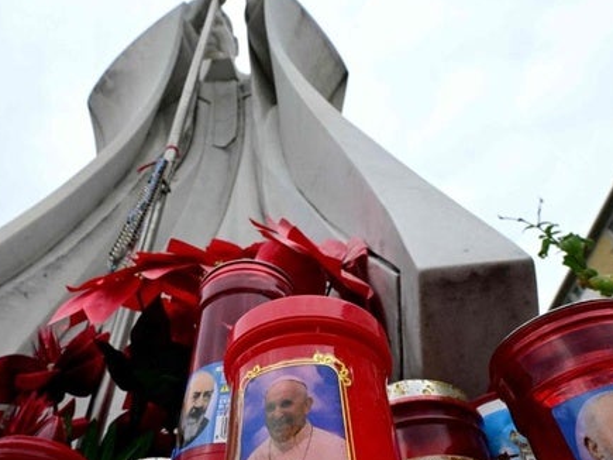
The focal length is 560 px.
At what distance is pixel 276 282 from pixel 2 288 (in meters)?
0.85

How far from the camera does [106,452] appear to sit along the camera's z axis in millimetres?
580

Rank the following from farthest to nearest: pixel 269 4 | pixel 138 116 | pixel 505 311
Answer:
1. pixel 269 4
2. pixel 138 116
3. pixel 505 311

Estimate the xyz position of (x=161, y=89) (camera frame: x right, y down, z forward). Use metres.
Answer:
(-0.50, -0.48, 1.92)

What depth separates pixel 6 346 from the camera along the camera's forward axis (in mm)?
1009

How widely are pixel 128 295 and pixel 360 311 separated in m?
0.34

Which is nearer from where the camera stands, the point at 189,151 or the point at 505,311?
the point at 505,311

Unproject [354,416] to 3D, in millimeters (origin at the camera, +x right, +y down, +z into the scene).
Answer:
(26, 104, 313)

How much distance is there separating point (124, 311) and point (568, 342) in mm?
607

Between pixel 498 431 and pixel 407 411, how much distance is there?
0.10 m

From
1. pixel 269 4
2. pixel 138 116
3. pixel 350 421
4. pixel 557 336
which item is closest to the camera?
pixel 350 421

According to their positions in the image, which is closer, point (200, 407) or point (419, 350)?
point (200, 407)

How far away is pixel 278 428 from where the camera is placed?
11.8 inches

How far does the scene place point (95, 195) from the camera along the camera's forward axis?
58.2 inches

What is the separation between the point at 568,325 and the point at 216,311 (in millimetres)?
269

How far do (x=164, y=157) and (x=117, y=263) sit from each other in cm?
25

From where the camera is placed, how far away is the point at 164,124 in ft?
6.59

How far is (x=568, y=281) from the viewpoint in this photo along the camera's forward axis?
6991mm

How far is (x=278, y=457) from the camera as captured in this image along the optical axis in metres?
0.29

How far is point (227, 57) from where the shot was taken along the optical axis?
2.43 metres

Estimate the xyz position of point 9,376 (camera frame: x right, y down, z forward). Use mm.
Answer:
(-325, 159, 575)

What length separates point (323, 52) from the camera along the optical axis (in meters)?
2.23

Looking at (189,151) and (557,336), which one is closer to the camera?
(557,336)
